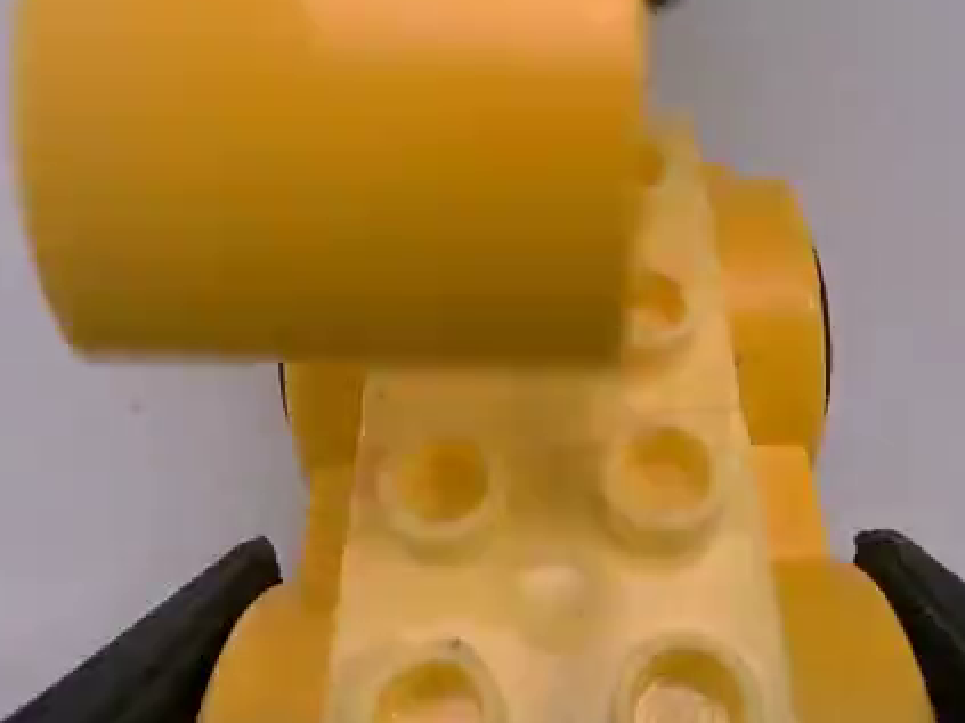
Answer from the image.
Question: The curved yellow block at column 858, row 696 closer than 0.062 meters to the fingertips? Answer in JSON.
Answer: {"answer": true}

